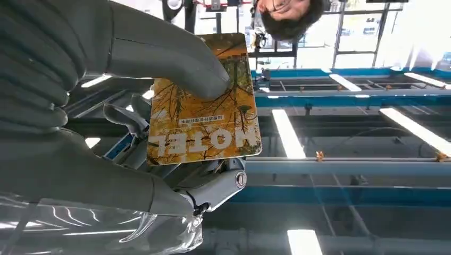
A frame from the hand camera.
<question>Guess how far the spot at pixel (264, 129) is from the lens. I need it in meters.</question>
<answer>The spot at pixel (264, 129) sits about 3.72 meters away.</answer>
